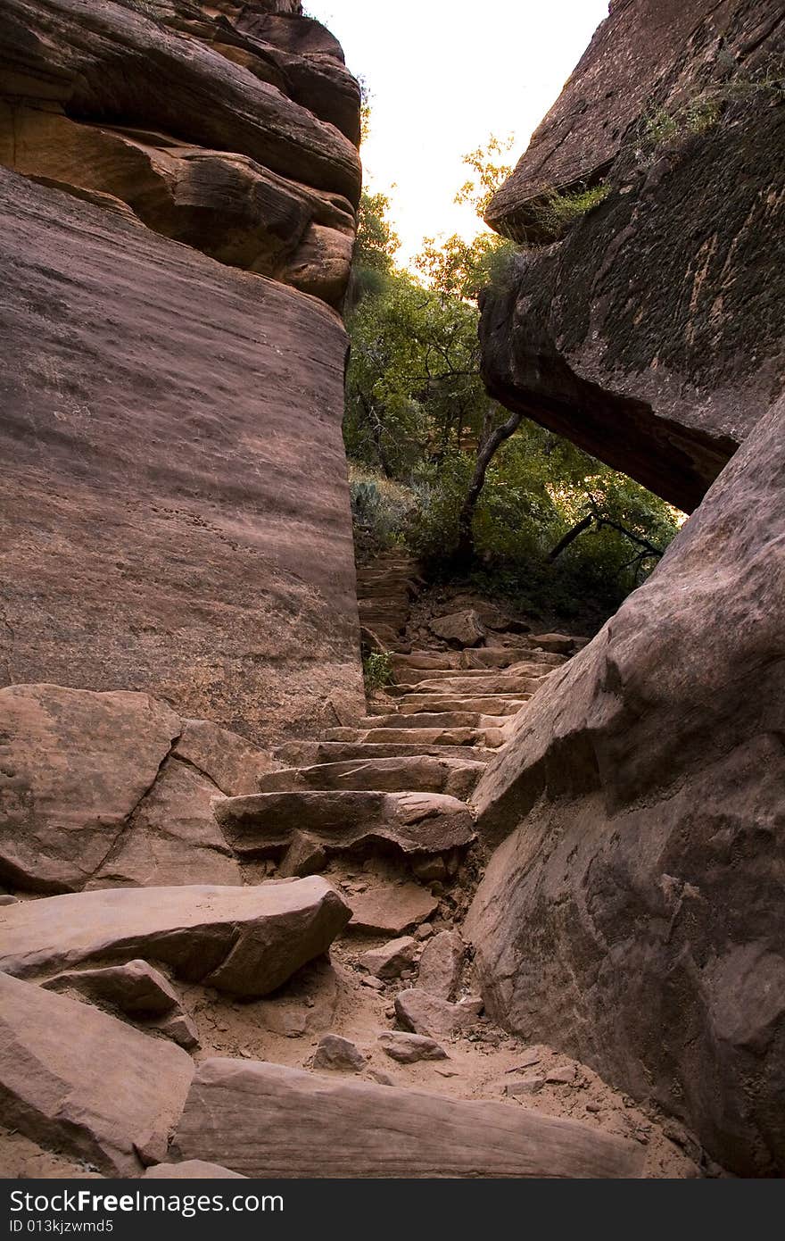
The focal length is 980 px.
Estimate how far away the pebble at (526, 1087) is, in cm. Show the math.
Endpoints: (503, 1090), (544, 1083)
Physical span: about 11.5 cm
Apparent span = sqrt((544 - 503)^2 + (1090 - 1083)^2) = 42 px
Distance from the camera = focal length * physical span / apparent span = 980 * 11.5 / 42 = 268.3 cm
